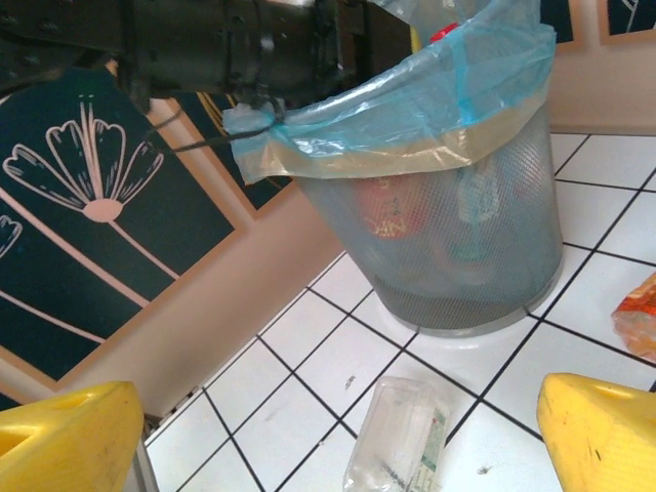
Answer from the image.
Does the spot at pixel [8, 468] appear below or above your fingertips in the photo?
below

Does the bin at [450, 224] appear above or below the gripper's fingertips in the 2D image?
above

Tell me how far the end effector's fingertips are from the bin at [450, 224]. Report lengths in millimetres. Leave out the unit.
240

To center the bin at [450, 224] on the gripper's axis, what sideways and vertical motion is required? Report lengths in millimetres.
right 91; down 48

